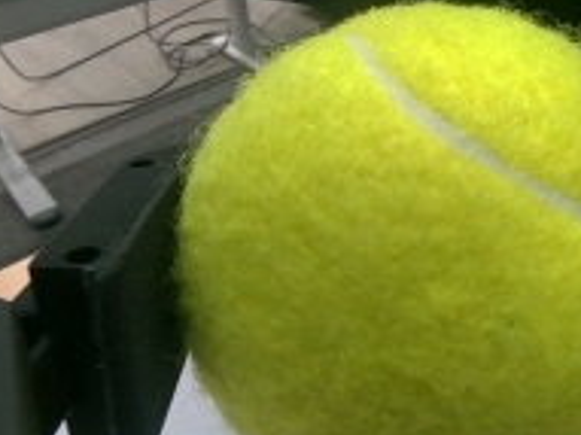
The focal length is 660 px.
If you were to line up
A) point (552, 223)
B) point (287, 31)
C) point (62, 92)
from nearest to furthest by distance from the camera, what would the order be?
point (552, 223)
point (62, 92)
point (287, 31)

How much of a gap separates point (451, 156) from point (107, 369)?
0.156 ft

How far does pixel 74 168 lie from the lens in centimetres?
175.8

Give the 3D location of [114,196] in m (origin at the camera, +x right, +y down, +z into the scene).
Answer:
(-0.024, -0.003, 0.096)

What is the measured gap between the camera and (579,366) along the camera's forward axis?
0.068 metres

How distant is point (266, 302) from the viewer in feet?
0.258

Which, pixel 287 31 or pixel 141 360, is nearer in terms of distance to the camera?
pixel 141 360

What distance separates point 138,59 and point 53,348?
7.404 feet

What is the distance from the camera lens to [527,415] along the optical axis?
0.069 metres

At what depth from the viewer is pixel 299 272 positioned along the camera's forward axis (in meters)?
0.075

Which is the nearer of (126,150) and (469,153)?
(469,153)

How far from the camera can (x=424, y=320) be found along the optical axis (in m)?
0.070

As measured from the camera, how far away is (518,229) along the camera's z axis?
0.068 meters

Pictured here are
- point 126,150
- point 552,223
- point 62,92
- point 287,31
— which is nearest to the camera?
point 552,223

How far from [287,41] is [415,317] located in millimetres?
2231

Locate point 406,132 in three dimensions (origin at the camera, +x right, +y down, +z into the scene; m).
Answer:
(0.013, -0.009, 0.071)

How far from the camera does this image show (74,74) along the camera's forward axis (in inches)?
85.29

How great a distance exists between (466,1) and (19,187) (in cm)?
113.9

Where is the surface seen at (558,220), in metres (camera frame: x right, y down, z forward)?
(0.029, 0.000, 0.068)

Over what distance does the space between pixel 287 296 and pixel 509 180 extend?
0.028 meters

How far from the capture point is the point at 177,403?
352mm

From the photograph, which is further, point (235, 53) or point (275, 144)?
point (235, 53)
